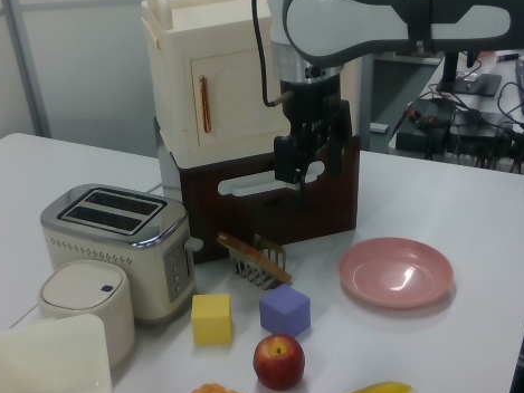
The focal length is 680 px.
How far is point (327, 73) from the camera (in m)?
0.821
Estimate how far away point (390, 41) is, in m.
0.650
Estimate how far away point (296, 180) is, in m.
0.888
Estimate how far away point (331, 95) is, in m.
0.847
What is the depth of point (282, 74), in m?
0.838
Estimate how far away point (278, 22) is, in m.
0.807
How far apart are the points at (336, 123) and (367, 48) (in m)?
0.284
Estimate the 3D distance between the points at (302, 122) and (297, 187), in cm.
8.7
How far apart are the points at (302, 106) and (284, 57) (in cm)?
6.7
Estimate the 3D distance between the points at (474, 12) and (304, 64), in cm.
24.3
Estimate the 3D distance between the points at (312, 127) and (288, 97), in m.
0.053
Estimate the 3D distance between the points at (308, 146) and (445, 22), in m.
0.294
